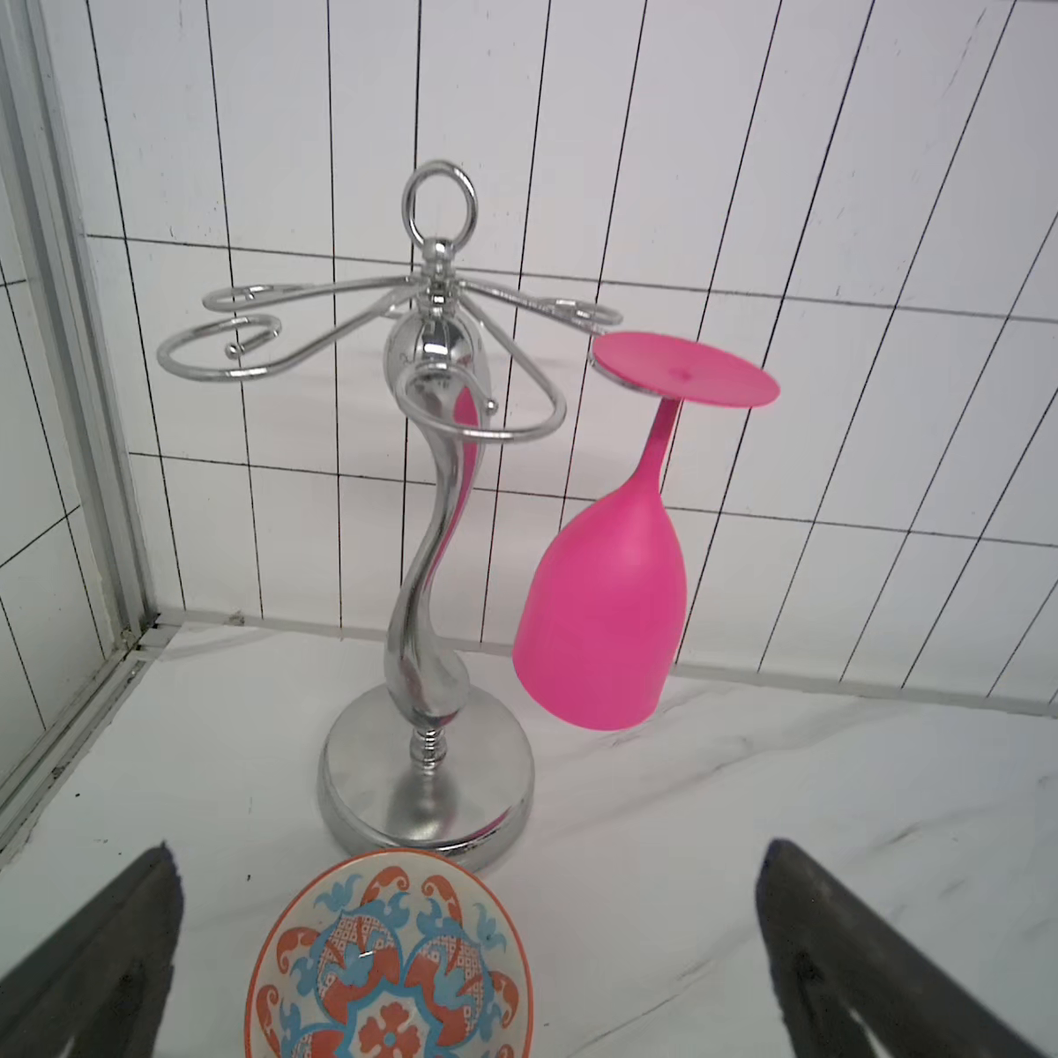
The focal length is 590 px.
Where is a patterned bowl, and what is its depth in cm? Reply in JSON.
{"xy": [388, 961], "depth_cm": 29.9}
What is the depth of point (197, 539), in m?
0.531
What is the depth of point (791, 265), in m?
0.401
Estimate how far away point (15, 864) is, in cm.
34.2
